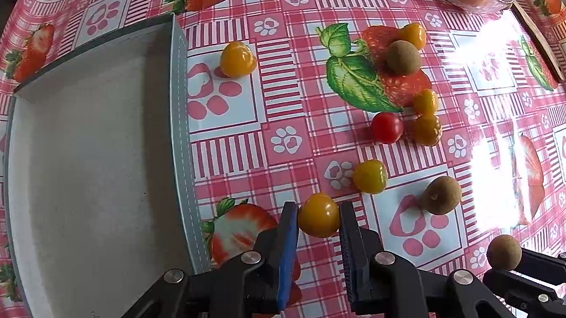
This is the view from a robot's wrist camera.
Can you estimate how wide the yellow-green tomato at (370, 176) actually is? Tell me briefly.
Answer:
Best guess: 0.022 meters.
Q: distance between the yellow-green tomato at (370, 176) and the orange cherry tomato at (318, 215)? Tell me briefly.
Answer:
approx 0.051 meters
